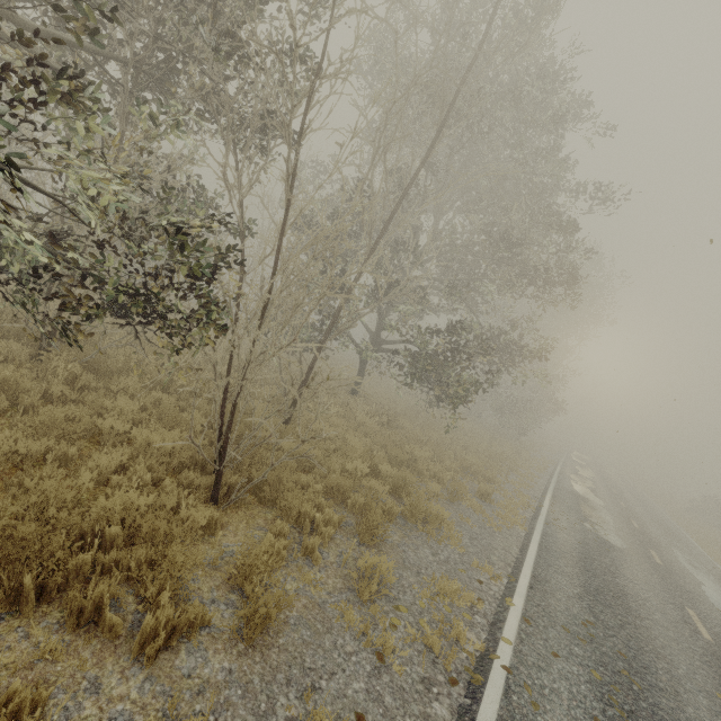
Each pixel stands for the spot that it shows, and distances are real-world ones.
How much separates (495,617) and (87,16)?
9286 mm

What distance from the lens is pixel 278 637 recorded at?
12.5 feet

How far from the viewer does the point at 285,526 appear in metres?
5.38

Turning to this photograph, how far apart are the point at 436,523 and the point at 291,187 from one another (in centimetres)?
713

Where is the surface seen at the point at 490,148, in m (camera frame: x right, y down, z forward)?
(5.21, -8.50, 14.44)

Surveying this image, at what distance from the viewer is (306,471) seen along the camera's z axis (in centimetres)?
837

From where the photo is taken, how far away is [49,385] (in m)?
6.53

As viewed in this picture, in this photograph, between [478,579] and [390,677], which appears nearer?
[390,677]

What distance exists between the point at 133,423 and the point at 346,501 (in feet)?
14.0

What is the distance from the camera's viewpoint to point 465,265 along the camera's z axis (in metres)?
17.8

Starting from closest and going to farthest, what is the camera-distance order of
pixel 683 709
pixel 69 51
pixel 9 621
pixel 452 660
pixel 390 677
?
pixel 9 621, pixel 390 677, pixel 452 660, pixel 683 709, pixel 69 51

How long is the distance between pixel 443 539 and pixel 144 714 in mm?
5901

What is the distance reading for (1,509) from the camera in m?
3.74

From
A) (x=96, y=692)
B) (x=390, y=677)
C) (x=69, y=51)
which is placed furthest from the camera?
(x=69, y=51)

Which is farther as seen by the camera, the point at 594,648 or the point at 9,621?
the point at 594,648

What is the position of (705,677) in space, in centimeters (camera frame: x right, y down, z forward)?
(597, 548, 623)

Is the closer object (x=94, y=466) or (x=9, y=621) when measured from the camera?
(x=9, y=621)

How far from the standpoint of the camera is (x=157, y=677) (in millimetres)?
2986

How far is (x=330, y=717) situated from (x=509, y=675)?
262 centimetres

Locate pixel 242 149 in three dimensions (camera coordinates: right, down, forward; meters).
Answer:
(-2.37, -4.26, 7.27)

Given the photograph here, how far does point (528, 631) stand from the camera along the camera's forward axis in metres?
5.50

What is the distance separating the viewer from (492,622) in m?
5.53
